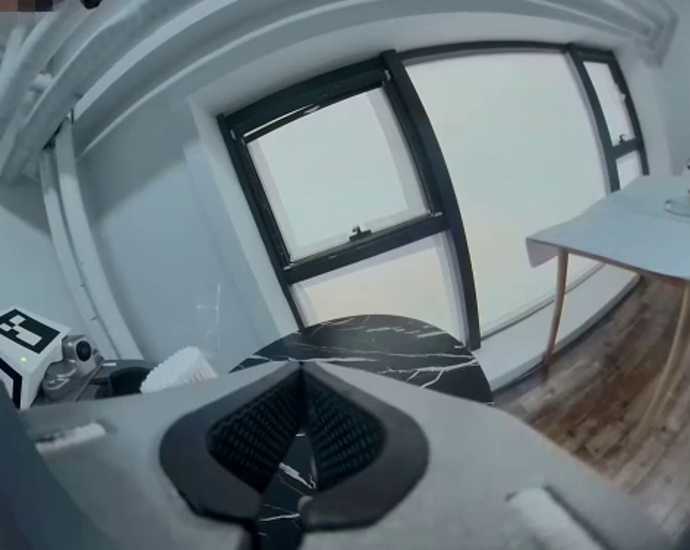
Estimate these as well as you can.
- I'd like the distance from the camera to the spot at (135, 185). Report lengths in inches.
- The depth of the spot at (135, 185) is 25.6 inches.
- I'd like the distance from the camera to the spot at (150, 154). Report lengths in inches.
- The depth of the spot at (150, 154) is 24.5 inches.
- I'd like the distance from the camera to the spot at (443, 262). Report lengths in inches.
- The depth of the spot at (443, 262) is 47.9 inches.
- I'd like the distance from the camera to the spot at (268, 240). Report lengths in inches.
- The depth of the spot at (268, 240) is 40.4 inches.
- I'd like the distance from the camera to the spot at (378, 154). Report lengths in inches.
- The depth of the spot at (378, 154) is 40.9 inches.
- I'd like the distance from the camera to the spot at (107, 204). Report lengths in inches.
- The depth of the spot at (107, 204) is 25.6 inches.
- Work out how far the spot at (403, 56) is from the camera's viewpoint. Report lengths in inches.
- The camera's distance to the spot at (403, 56) comes out to 33.2 inches.
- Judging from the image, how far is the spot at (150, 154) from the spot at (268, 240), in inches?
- Taking depth into account, the spot at (150, 154) and the spot at (268, 240) are 26.9 inches apart.
